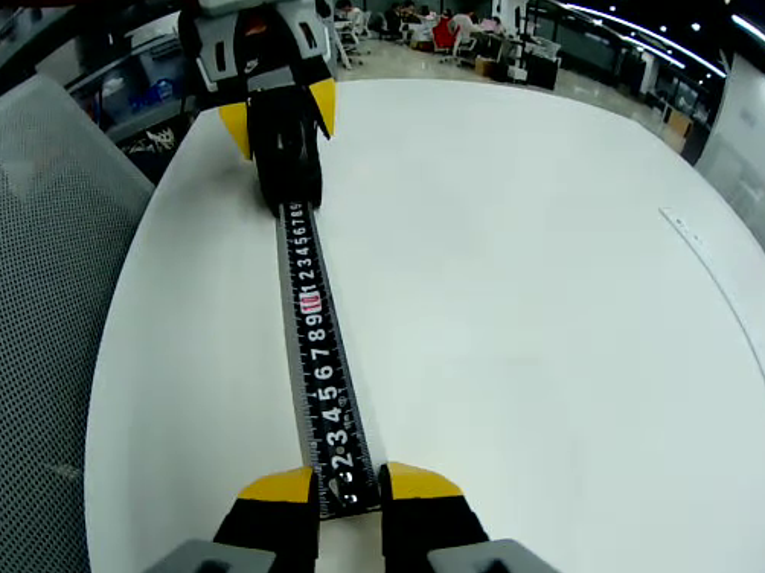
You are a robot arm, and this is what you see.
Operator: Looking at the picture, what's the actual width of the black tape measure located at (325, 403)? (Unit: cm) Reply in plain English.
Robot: The width of the black tape measure located at (325, 403) is 2.4 centimetres.
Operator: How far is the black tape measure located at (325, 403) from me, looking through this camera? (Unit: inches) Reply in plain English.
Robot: Along the camera's viewing axis, the black tape measure located at (325, 403) is 5.1 inches out.
